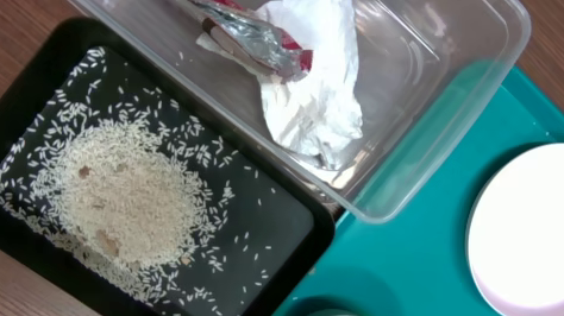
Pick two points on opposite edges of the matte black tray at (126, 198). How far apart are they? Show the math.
Actual size ≈ 29.5 cm
Endpoints: (1, 99), (270, 313)
Size in the image = sqrt((270 - 1)^2 + (313 - 99)^2) = 344 px
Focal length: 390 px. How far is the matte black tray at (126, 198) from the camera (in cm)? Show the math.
Depth = focal length * actual size / size in the image = 390 * 29.5 / 344 = 33.4 cm
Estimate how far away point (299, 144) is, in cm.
33.2
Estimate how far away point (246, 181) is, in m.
0.354
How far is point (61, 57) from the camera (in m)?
0.316
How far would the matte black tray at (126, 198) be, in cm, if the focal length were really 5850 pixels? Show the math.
Depth = focal length * actual size / size in the image = 5850 * 29.5 / 344 = 501.7 cm
